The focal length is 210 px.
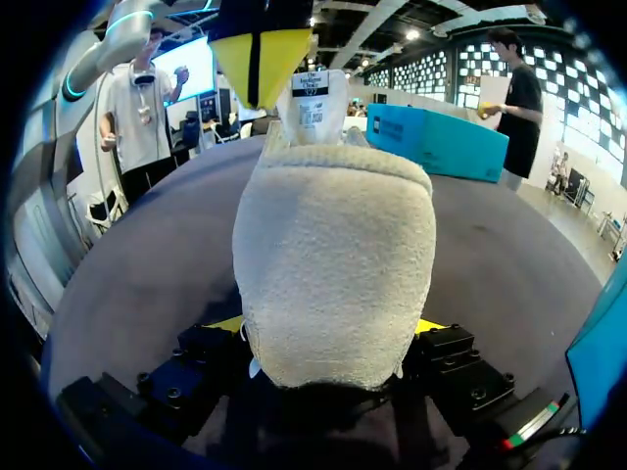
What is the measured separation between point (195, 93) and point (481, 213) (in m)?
2.19

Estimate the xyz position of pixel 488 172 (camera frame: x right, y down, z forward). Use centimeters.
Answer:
(41.7, -17.6, 39.1)

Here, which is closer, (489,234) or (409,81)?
(489,234)

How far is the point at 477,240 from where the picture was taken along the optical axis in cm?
20.7

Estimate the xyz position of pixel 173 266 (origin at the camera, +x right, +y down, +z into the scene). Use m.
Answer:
(-0.160, 0.027, 0.171)

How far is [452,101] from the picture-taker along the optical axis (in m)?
4.52

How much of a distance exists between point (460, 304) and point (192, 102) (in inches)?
195.14

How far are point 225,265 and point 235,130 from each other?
419.4 centimetres

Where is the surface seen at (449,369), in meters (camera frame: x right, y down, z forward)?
(0.043, 0.046, 0.053)

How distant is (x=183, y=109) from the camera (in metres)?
2.73

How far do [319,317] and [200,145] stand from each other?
3200 mm

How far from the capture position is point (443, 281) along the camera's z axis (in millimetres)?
160

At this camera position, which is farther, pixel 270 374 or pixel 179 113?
pixel 179 113

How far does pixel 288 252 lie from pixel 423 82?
7.72m

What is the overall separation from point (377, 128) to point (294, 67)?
572 millimetres

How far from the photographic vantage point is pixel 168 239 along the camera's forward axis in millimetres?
208

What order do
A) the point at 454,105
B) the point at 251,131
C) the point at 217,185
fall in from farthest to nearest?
the point at 454,105 → the point at 251,131 → the point at 217,185

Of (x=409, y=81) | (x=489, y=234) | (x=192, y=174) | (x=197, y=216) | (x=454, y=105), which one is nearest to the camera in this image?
(x=489, y=234)

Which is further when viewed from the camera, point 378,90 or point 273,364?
point 378,90

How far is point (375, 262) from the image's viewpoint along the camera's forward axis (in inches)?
2.13

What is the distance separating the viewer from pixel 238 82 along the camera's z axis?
0.205ft

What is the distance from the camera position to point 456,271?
6.63 inches

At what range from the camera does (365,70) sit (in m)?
5.27
